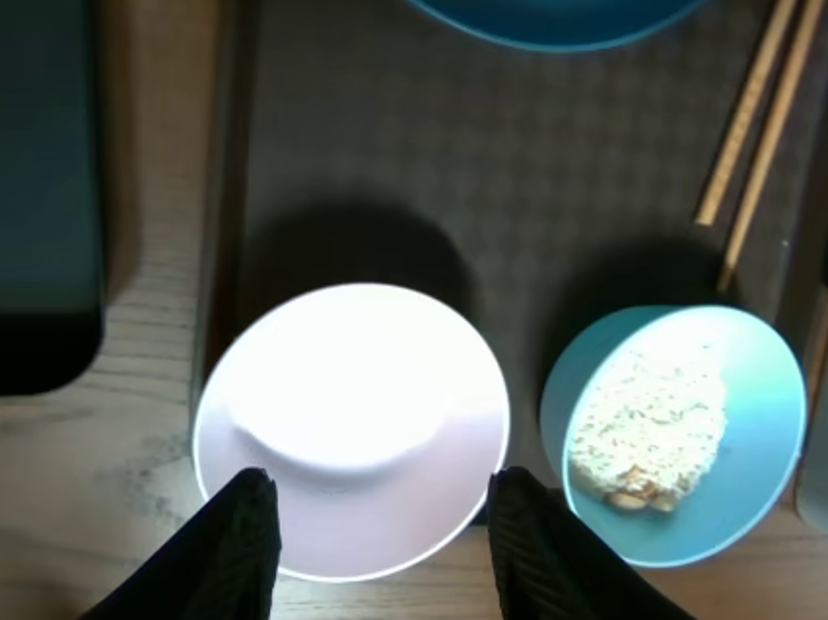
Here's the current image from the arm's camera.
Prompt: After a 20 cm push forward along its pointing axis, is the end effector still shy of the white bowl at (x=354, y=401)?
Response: nope

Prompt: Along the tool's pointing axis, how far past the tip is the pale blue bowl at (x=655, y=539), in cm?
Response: 13.8 cm

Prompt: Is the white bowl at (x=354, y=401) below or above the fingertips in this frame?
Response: above

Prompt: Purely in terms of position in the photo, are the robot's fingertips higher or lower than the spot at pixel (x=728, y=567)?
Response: higher

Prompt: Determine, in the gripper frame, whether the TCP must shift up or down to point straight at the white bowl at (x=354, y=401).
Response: down

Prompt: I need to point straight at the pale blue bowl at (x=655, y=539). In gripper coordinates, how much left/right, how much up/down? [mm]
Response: right 130 mm / down 166 mm

